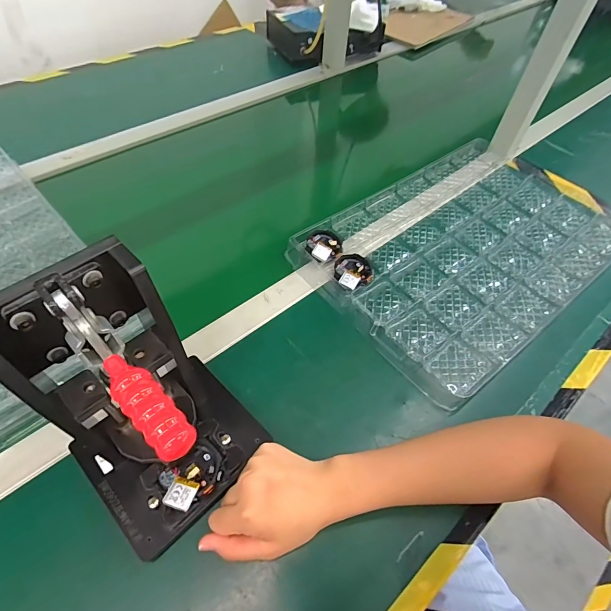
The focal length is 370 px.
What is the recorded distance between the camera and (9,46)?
143.2 cm

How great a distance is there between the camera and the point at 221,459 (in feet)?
1.057

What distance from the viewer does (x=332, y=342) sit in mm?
441

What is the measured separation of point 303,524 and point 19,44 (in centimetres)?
194.3

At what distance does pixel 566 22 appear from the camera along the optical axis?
1.756 ft

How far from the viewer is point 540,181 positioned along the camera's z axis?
0.656 m

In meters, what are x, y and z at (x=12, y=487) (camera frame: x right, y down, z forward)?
(-0.268, 0.167, 0.335)

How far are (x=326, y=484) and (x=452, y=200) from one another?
49.7cm

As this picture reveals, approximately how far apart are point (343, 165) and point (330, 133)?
4.05 inches

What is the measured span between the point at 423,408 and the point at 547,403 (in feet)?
0.471

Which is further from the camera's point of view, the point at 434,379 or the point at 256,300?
the point at 256,300

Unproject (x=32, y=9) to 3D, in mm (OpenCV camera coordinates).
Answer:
(-990, -1068, 1411)

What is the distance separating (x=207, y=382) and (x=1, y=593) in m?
0.228

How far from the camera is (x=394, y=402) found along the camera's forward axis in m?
0.401

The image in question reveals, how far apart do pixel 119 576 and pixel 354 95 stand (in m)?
1.077

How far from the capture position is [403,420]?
389 millimetres

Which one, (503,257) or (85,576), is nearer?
(85,576)

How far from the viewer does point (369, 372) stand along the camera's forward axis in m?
0.418

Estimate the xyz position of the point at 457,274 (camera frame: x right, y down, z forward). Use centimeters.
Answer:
(20.9, -4.2, 51.6)

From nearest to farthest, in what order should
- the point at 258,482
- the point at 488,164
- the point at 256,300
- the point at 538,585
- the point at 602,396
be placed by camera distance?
the point at 258,482 < the point at 256,300 < the point at 488,164 < the point at 538,585 < the point at 602,396

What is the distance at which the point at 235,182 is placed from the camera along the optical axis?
3.779 ft

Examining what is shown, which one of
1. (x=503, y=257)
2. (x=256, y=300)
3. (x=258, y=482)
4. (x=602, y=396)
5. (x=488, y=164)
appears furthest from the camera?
(x=602, y=396)

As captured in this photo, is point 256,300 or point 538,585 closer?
point 256,300
